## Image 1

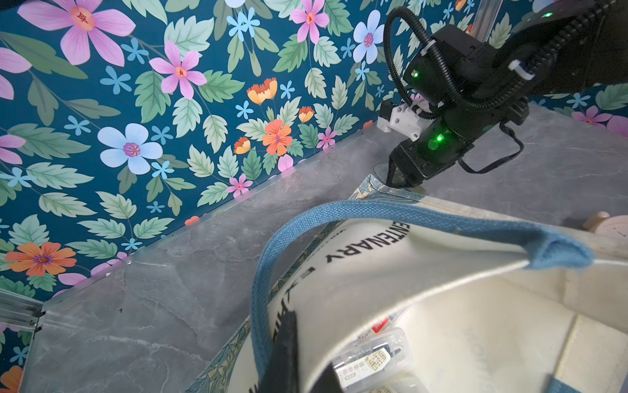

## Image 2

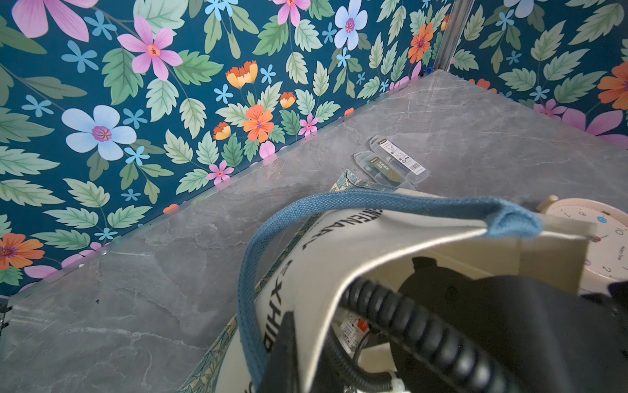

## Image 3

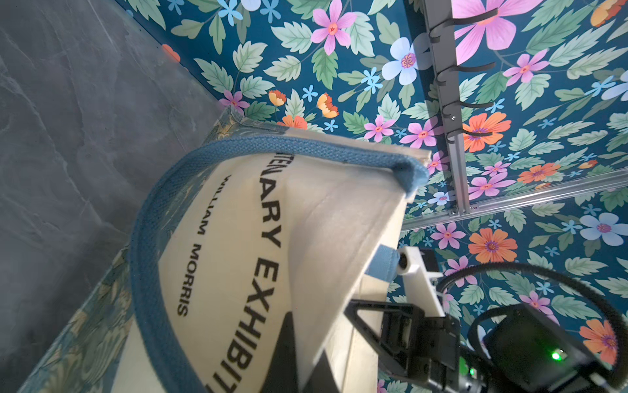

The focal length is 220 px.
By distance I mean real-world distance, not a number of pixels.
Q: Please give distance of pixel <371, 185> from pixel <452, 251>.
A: 88.8 centimeters
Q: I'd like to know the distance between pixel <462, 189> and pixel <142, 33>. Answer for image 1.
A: 57.5 centimeters
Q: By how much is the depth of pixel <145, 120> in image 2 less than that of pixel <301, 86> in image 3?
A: 7.8 centimeters
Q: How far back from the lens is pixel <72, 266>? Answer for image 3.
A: 22.2 centimeters
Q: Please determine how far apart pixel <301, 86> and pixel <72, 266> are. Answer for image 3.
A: 42.7 centimeters
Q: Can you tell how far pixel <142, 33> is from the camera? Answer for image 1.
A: 29.9 centimeters
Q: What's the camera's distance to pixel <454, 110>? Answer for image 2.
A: 55.6 centimeters
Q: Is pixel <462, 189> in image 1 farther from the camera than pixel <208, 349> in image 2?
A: yes
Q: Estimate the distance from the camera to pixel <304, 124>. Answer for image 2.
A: 54.6 centimeters
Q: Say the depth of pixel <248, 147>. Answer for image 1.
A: 47.1 centimeters
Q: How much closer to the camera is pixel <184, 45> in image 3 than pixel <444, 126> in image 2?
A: 13.8 centimeters
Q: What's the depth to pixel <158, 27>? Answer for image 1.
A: 30.3 centimeters
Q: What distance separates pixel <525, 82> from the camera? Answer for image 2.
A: 53.2 centimeters
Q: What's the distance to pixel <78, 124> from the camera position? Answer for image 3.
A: 25.5 centimeters
